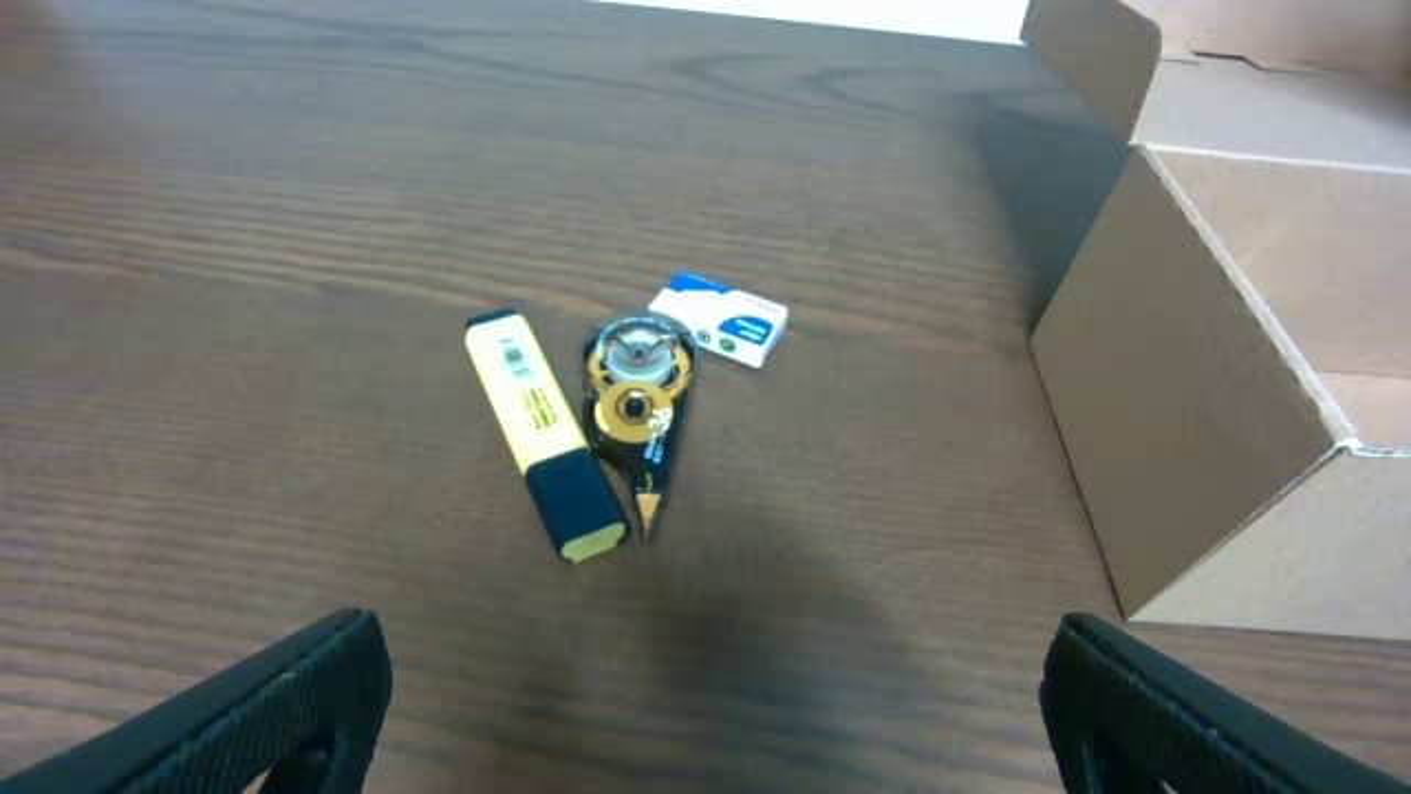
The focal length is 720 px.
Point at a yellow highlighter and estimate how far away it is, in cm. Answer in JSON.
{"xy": [580, 510], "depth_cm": 23.5}
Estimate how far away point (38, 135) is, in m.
0.375
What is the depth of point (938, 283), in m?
0.351
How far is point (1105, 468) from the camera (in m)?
0.254
